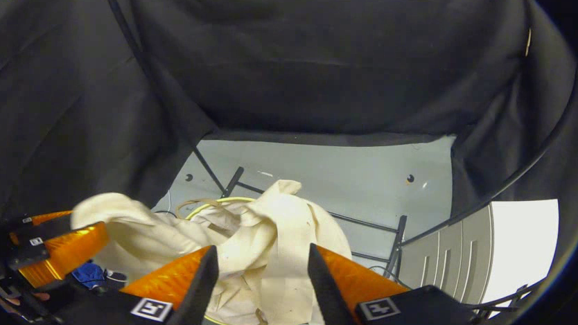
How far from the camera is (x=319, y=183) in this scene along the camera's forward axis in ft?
3.553

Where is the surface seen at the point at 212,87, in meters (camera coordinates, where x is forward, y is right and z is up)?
(0.971, -0.365, 0.414)

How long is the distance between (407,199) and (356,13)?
983 millimetres

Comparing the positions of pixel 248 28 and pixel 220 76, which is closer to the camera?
pixel 248 28

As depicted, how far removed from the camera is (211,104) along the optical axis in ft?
3.533

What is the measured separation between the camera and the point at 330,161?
115.0cm

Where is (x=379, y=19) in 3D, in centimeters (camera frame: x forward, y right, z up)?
(60.1, 35.5, 58.5)

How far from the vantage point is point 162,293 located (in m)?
0.084

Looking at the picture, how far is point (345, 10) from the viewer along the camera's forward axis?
594 mm

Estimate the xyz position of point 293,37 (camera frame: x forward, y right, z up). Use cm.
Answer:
(72.5, 3.2, 54.0)

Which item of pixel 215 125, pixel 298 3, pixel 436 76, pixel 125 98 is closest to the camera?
pixel 298 3

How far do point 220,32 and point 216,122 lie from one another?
0.613m

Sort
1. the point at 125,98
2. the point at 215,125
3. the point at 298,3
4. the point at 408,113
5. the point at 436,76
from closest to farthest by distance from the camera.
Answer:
the point at 298,3, the point at 125,98, the point at 436,76, the point at 408,113, the point at 215,125

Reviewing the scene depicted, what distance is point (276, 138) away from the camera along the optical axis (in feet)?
4.054

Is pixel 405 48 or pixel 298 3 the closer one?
pixel 298 3

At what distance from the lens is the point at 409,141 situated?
1.173m

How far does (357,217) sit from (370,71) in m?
0.742

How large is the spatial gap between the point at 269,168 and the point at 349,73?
657 millimetres

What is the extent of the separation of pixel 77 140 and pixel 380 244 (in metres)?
1.343

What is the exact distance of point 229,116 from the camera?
3.795 feet

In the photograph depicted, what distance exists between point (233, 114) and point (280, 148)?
330 millimetres

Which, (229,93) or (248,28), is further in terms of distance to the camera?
(229,93)

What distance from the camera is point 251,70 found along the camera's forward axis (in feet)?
2.882
